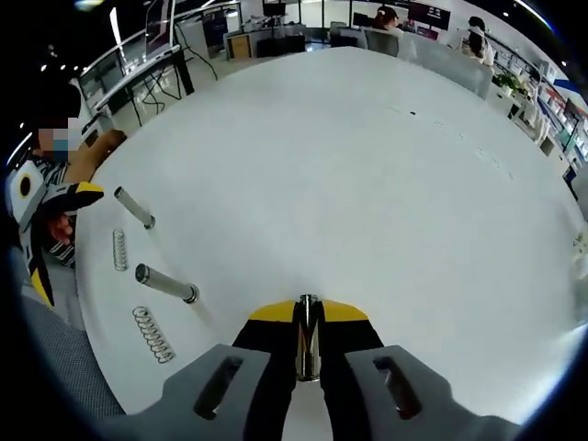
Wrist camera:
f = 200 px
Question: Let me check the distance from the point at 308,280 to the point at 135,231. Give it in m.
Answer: Roughly 0.203 m

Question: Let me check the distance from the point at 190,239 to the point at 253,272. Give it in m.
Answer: Roughly 0.071 m

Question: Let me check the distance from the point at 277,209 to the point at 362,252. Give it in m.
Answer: Roughly 0.080 m

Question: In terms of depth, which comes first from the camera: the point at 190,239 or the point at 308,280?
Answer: The point at 308,280

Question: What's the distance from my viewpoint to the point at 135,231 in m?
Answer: Roughly 0.166 m

